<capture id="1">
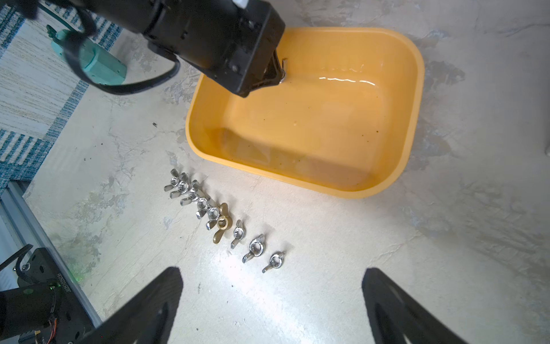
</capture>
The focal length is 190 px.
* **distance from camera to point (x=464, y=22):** 23.6 cm
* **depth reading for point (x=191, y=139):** 24.1 cm
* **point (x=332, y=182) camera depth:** 24.1 cm
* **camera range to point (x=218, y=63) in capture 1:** 16.6 cm
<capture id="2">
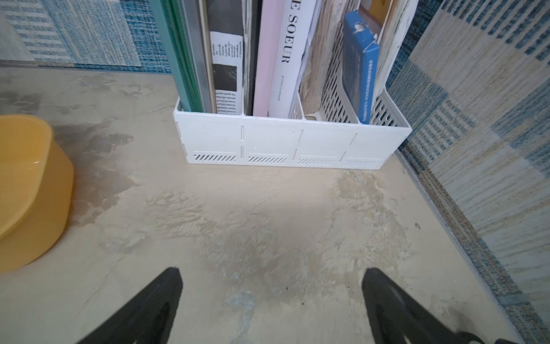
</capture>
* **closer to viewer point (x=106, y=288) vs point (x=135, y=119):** point (x=106, y=288)
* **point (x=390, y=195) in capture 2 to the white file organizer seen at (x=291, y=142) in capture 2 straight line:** 19.0 cm
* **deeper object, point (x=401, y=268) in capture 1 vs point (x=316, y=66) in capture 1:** point (x=316, y=66) in capture 1
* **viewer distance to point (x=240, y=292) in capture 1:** 24.9 cm
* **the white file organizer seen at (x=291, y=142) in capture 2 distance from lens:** 28.4 cm
